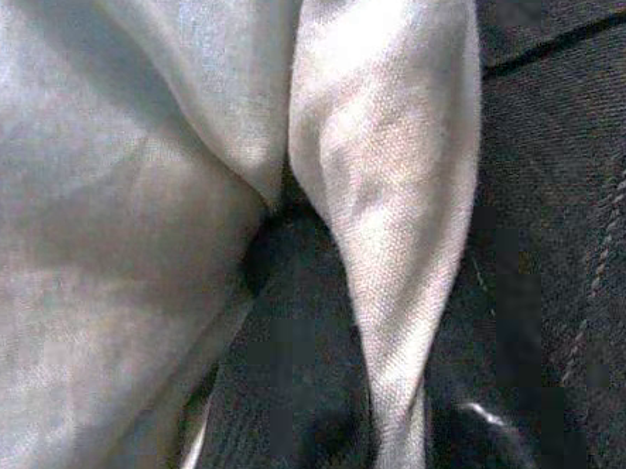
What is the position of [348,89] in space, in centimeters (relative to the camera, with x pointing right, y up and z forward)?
(0.4, 1.6, 6.2)

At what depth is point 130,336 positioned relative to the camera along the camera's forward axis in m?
0.07

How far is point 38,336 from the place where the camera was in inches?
2.72

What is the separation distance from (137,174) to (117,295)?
16mm

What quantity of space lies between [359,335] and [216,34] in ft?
0.13

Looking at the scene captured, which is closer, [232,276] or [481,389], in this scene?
[481,389]

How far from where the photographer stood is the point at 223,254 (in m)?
0.08

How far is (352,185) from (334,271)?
11 mm

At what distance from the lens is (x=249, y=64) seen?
0.227 feet

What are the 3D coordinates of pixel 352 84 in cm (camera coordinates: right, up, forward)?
(0.4, 1.6, 6.2)

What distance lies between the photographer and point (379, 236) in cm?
6.3

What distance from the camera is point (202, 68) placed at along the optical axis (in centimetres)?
6.9

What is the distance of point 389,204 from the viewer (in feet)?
0.20

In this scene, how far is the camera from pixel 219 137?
7.2 centimetres

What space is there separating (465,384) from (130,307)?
0.04 meters

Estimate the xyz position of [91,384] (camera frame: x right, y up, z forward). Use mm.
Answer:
(-27, -18, 70)

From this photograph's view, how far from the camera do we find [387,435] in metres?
0.06

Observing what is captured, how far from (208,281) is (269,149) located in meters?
0.02

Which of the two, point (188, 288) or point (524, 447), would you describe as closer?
point (524, 447)

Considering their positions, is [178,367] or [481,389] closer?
[481,389]
